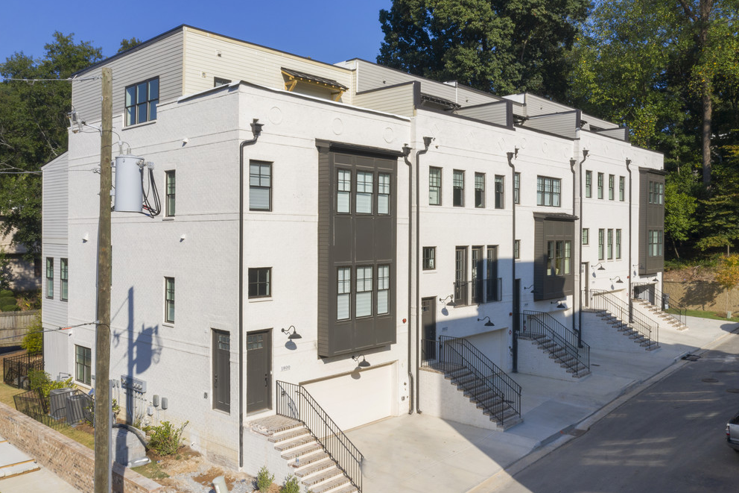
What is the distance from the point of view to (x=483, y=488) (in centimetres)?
1478

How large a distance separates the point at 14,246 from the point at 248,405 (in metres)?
43.2

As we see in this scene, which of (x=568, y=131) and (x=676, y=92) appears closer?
(x=568, y=131)

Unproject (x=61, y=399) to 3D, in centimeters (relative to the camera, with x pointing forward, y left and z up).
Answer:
(1995, 1056, -524)

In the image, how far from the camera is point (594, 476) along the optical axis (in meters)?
15.0

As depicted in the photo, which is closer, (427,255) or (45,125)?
(427,255)

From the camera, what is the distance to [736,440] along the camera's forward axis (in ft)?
49.4

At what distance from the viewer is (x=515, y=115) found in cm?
3183

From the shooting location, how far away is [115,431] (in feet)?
54.9

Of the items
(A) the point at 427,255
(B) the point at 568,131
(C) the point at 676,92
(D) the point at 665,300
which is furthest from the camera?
(C) the point at 676,92

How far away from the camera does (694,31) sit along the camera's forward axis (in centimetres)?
4517

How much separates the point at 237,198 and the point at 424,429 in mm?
9697

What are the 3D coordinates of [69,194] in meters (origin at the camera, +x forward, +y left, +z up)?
(23.53, 12.13, 2.11)

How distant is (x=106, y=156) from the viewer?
37.5 ft

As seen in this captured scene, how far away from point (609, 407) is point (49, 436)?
1854 cm

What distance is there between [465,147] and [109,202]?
49.1ft

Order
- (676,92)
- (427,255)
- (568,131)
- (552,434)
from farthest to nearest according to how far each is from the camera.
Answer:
(676,92) → (568,131) → (427,255) → (552,434)

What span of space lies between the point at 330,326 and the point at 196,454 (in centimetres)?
538

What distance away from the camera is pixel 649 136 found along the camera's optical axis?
45531mm

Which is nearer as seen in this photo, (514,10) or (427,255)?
(427,255)

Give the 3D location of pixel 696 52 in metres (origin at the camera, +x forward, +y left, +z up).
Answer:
(47.15, -27.11, 16.03)

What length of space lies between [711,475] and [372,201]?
39.5 ft

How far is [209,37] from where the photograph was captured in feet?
64.0
